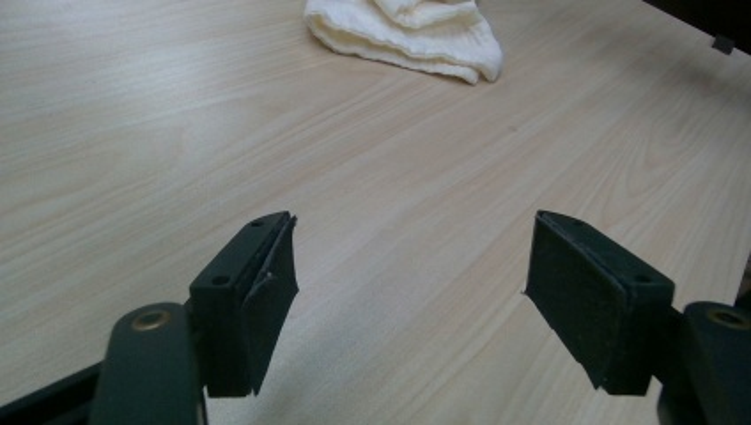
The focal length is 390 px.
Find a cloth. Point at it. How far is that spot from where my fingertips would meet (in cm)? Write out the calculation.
Where the fingertips would meet: pixel (408, 238), depth ≈ 11.4 cm
Cloth: pixel (408, 36), depth ≈ 29.6 cm
Forward = object depth − fingertip depth = 29.6 − 11.4 = 18.2 cm
Right of the fingertips ≈ 1.5 cm
Down from the fingertips ≈ -14.4 cm
Distance = √(forward² + right² + down²) = √(18.2² + 1.5² + (-14.4)²) = 23.3 cm
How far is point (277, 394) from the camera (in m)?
0.133
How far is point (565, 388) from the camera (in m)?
0.156
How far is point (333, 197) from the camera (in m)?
0.190
